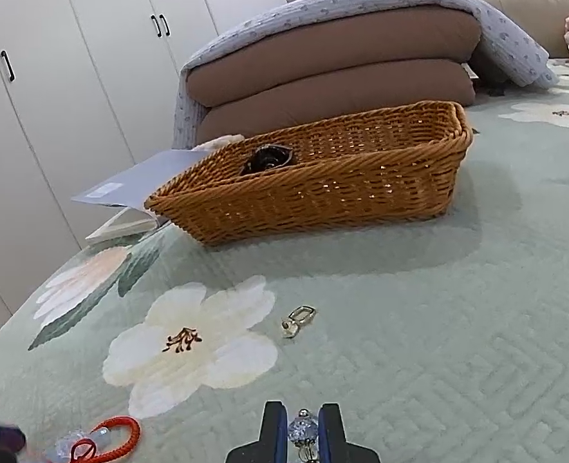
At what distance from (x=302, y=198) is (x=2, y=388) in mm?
320

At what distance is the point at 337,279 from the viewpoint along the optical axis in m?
0.254

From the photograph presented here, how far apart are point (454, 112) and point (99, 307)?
0.372 m

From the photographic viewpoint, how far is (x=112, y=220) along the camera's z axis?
625mm

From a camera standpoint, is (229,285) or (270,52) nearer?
(229,285)

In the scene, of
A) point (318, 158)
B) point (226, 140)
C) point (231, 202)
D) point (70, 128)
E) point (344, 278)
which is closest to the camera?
point (344, 278)

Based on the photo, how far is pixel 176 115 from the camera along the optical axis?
93.1cm

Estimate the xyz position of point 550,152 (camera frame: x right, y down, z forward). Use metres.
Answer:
(0.281, -0.101, 0.354)

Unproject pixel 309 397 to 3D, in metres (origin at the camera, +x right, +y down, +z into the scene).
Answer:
(0.011, 0.076, 0.170)

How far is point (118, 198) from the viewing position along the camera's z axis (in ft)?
1.770

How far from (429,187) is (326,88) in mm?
557

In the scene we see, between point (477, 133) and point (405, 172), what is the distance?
0.968 ft

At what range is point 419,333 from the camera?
184mm

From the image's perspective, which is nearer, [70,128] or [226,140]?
[226,140]

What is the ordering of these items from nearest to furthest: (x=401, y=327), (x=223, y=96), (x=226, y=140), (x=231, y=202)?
(x=401, y=327)
(x=231, y=202)
(x=226, y=140)
(x=223, y=96)

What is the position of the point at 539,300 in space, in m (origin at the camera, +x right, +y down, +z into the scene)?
(0.134, 0.030, 0.175)

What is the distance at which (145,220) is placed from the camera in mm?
517

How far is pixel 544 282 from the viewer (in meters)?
0.185

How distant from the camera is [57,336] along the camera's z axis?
327 mm

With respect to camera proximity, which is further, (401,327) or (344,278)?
(344,278)

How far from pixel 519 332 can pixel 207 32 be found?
7.543 ft

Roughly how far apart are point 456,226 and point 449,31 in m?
0.574

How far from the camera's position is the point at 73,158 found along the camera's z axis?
1281mm
